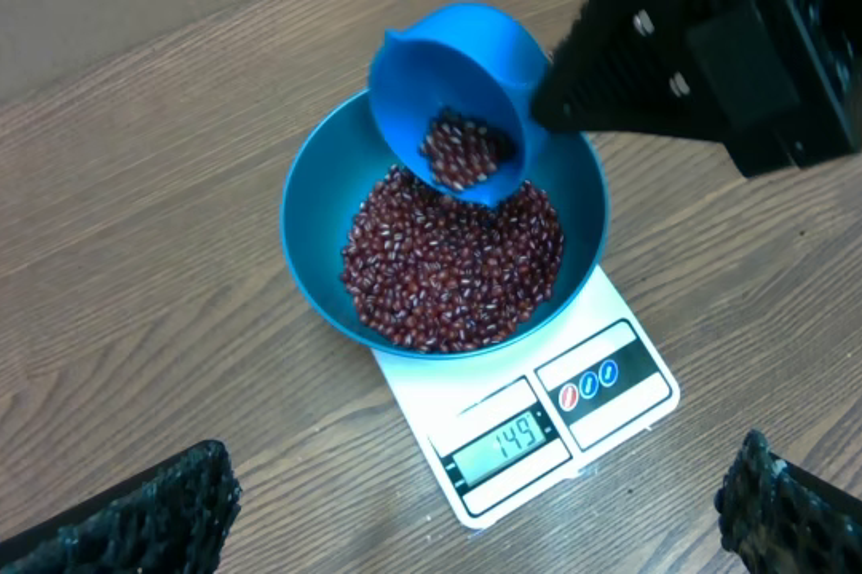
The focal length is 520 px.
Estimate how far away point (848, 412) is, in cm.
32.2
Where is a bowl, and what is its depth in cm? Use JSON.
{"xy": [347, 158], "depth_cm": 30.5}
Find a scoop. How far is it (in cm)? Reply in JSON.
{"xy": [489, 48], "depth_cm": 21.0}
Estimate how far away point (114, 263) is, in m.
0.368
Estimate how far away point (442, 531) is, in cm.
30.1
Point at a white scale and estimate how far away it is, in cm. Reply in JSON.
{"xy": [521, 412], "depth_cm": 30.7}
